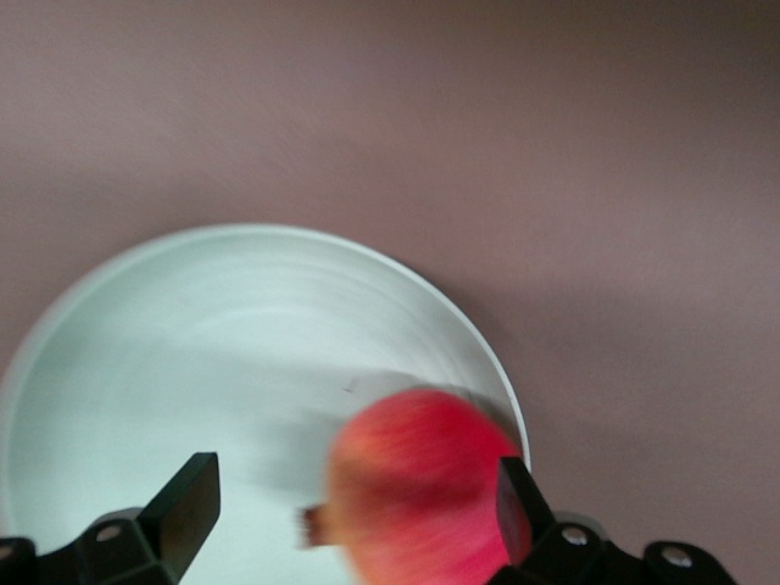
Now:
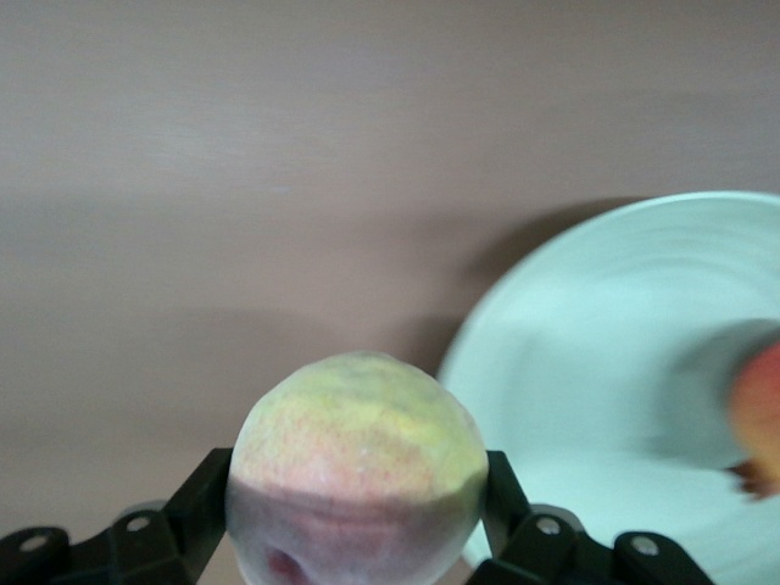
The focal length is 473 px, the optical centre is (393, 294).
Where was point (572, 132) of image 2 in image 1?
[205, 147]
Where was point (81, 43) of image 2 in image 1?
out of view
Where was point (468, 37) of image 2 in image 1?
[109, 23]
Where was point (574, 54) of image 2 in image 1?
[216, 68]
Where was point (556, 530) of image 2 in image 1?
on the gripper
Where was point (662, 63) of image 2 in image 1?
[302, 99]
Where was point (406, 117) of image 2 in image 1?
[32, 90]
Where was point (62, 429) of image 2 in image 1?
out of view
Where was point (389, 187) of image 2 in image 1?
[5, 160]
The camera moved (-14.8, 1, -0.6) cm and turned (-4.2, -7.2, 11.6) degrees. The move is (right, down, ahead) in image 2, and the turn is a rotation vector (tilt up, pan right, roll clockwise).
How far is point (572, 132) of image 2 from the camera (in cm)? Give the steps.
Same point in image 1: (205, 147)
Lens distortion: small
Corrected for the turn = (205, 147) rotated by (4.2, 7.2, -11.6) degrees = (239, 150)
Shift in x = 239 - 572 = -333 px
Pixels from centre = 239 - 393 = -154 px
Depth = (focal length × move right - pixels from centre × move ahead) / shift = (473 × (-14.8) - (-154) × (-0.6)) / (-333) = (-7000.4 - 92.4) / (-333) = -7092.8 / (-333) = 21.3 cm
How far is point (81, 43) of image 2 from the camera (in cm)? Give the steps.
Same point in image 1: out of view, so can't triangulate
Depth ≈ 21.9 cm
